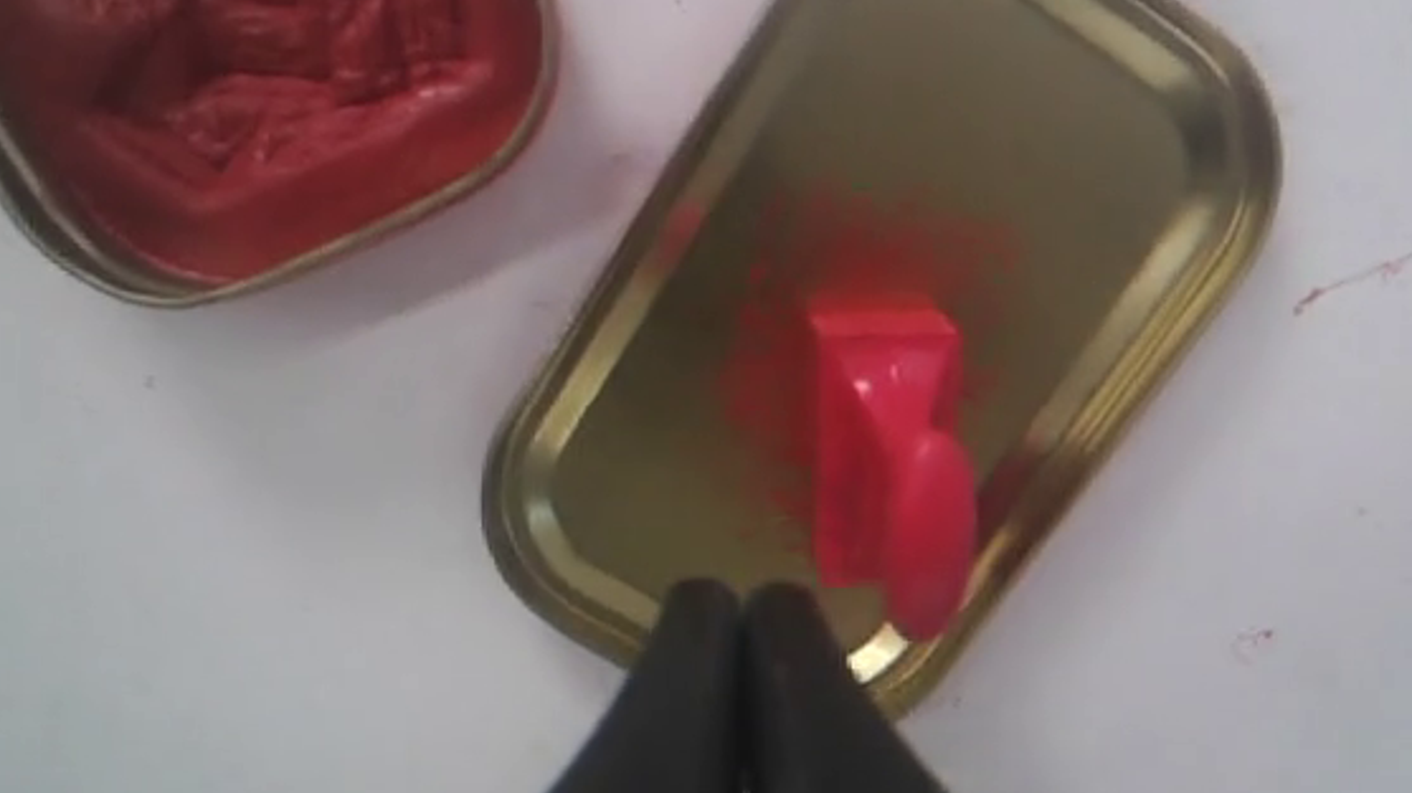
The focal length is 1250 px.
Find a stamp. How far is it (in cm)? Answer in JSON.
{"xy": [885, 431], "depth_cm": 16.4}
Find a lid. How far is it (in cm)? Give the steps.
Pixel: (1010, 115)
Edge pixels: (664, 174), (1092, 472)
Size in pixels = sqrt((1092 - 664)^2 + (472 - 174)^2) = 522 px
Actual size ≈ 8.7 cm
Distance = focal length * actual size / size in pixels = 1250 * 8.7 / 522 = 20.8 cm
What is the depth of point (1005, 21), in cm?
19.5
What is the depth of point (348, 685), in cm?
21.5
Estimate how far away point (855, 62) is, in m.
0.195
